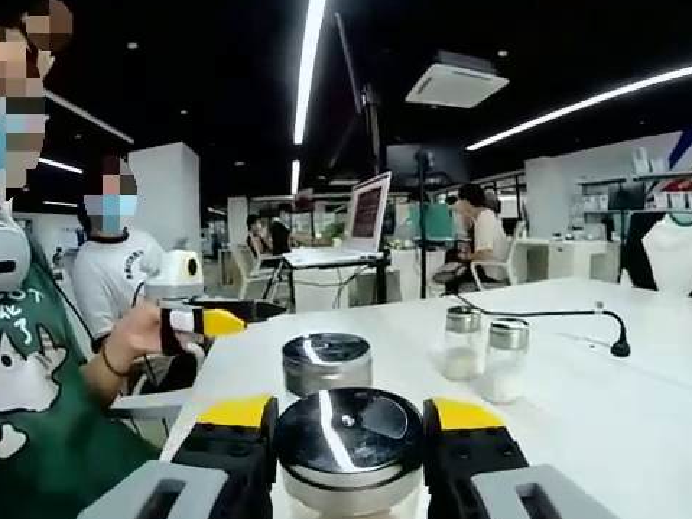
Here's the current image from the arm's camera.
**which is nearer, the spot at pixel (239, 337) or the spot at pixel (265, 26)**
spot at pixel (239, 337)

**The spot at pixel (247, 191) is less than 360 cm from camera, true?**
Nope

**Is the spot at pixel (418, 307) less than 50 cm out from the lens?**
Nope

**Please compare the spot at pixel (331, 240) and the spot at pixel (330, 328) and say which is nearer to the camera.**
spot at pixel (330, 328)

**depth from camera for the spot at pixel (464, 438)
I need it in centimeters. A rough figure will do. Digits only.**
7

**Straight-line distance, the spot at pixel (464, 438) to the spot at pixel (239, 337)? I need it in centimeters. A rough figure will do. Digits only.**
54

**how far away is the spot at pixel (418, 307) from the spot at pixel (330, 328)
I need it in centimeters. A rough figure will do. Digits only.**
24

